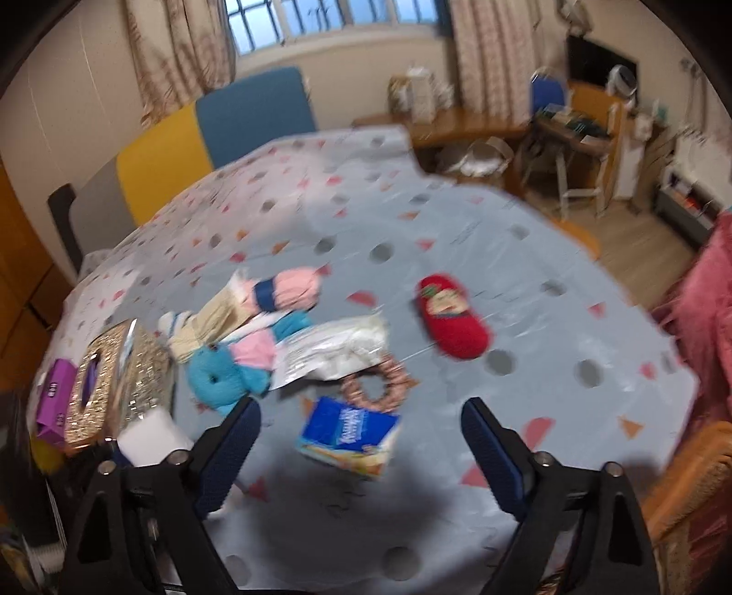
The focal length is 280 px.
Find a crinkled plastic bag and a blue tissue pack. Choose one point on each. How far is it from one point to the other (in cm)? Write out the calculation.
Crinkled plastic bag: pixel (329, 348), depth ≈ 24.6 cm
Blue tissue pack: pixel (347, 435), depth ≈ 20.7 cm
Gap across the image ≈ 6.8 cm
Depth gap = 24.6 - 20.7 = 3.9 cm
Distance = √(gap across the image² + depth gap²) = √(6.8² + 3.9²) = 7.8 cm
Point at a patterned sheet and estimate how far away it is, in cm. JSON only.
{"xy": [411, 220], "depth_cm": 42.5}
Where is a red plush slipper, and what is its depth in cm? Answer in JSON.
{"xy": [450, 316], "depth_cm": 26.3}
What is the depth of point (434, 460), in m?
0.204
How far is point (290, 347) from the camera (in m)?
0.264
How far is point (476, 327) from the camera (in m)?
0.254
